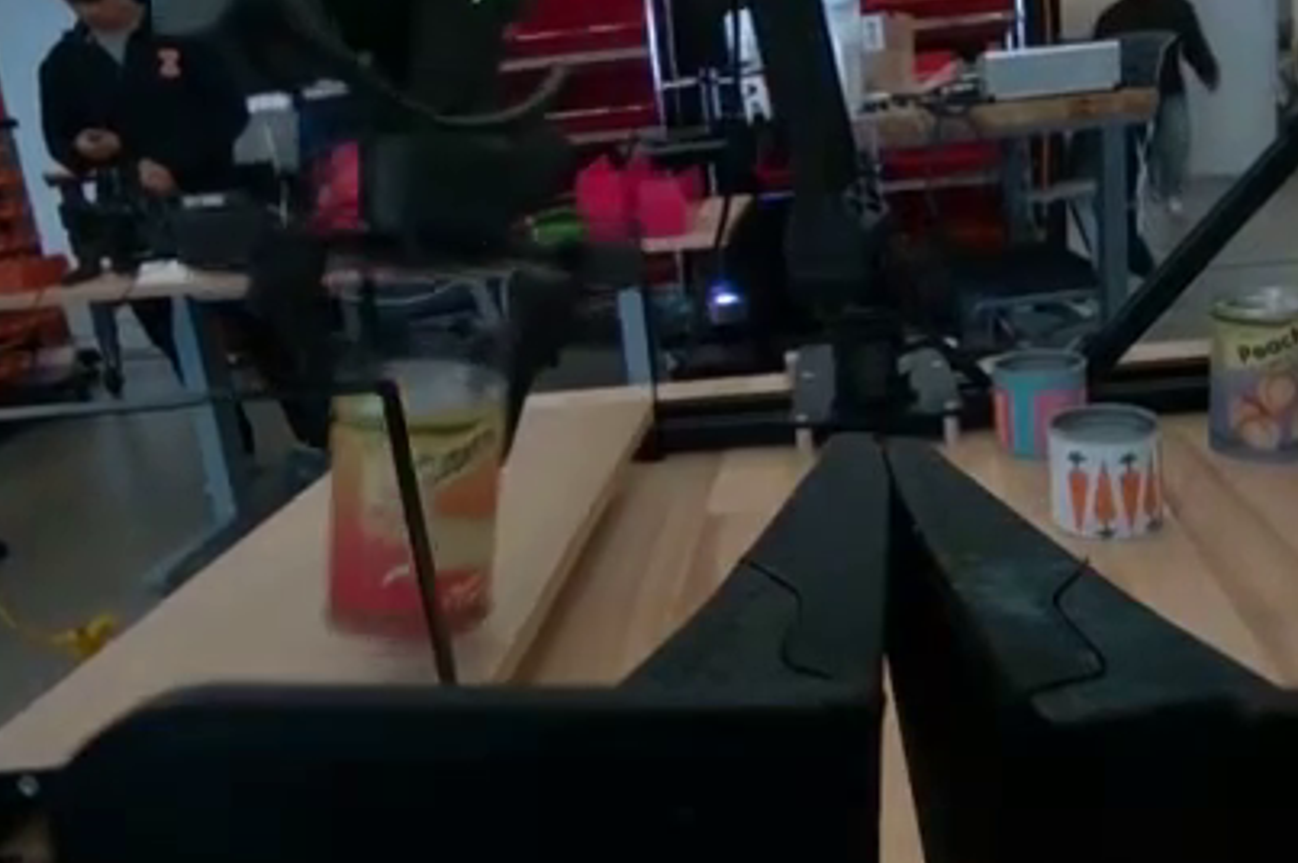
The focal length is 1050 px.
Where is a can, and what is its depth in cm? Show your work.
Pixel: (1264, 323)
Endpoints: (1263, 459), (1268, 291)
Span in pixels = √((1268 - 1263)² + (459 - 291)²) = 168 px
True span ≈ 10.8 cm
Depth = focal length × true span / span in pixels = 1050 × 10.8 / 168 = 67.5 cm
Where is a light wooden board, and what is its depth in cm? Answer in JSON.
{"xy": [233, 629], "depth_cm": 47.5}
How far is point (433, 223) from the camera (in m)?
0.407
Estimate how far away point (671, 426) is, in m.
0.805
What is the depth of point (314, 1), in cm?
37.5
